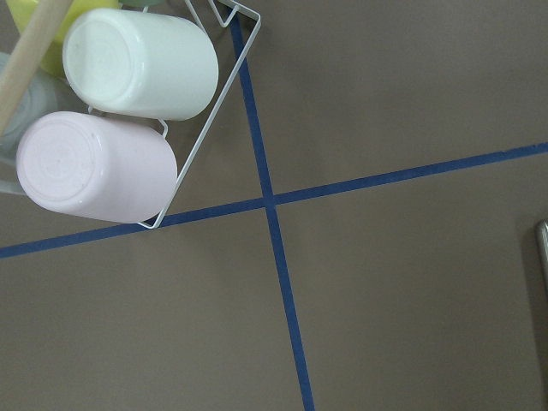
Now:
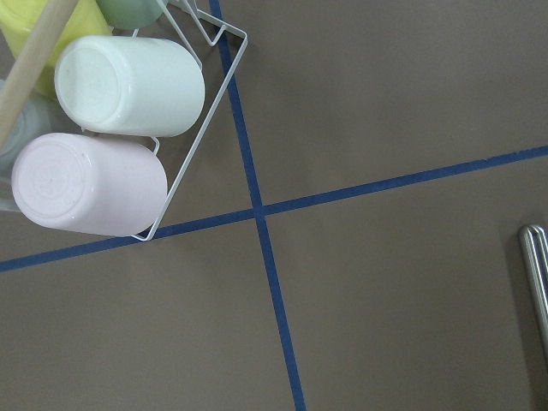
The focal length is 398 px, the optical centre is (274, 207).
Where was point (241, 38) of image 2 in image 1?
[254, 20]
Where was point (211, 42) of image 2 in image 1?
[224, 23]
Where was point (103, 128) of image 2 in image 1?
[112, 107]
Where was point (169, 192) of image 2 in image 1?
[177, 178]
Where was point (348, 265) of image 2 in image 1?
[360, 258]
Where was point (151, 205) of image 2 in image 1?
[160, 190]
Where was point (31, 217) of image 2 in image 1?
[36, 201]
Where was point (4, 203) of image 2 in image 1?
[7, 185]
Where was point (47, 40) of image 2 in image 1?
[56, 12]
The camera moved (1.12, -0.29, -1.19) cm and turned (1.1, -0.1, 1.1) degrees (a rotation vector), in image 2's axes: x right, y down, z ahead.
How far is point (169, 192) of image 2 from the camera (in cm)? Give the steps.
In image 1: (177, 178)
Lens distortion: small
With the camera's turn undone = (177, 178) rotated by (-1.1, 0.1, -1.1) degrees = (177, 188)
Disparity in x = 177 − 169 = 8 px, too small to triangulate
Depth ≈ 39.3 cm
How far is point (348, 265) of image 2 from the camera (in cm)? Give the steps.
In image 1: (360, 258)
Lens distortion: small
With the camera's turn undone = (360, 258) rotated by (-1.1, 0.1, -1.1) degrees = (362, 264)
Disparity in x = 362 − 348 = 14 px
Pixels from centre = 362 − 274 = 88 px
Depth = (focal length × move right − pixels from centre × move ahead) / disparity = (398 × 1.12 − 88 × (-1.19)) / 14 = (445.76 − (-104.72)) / 14 = 550.48 / 14 = 39.3 cm
